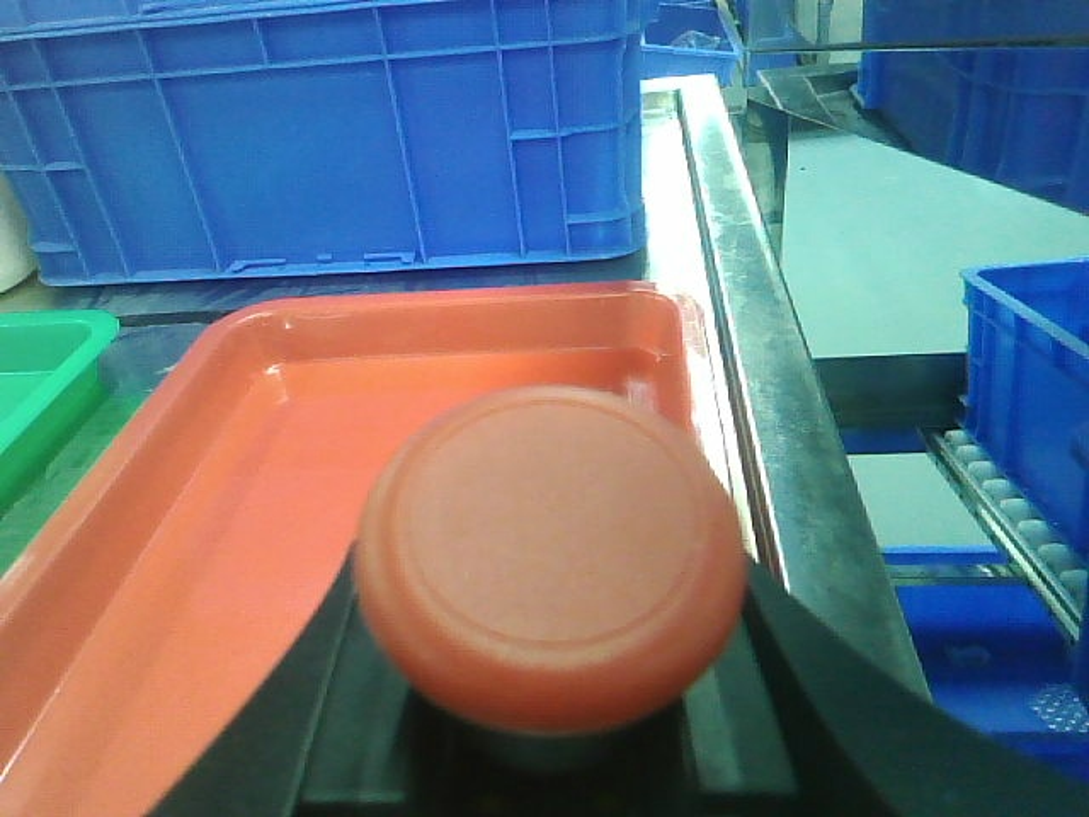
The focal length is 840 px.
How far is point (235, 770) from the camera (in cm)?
7.1
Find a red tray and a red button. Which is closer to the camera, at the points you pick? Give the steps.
Red tray: at (176, 577), depth ≈ 33.2 cm
Red button: at (550, 560), depth ≈ 7.6 cm
Compare the depths: 7.6 < 33.2
Closer to the camera: red button
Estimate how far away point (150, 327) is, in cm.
52.0
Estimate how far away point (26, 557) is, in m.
0.306
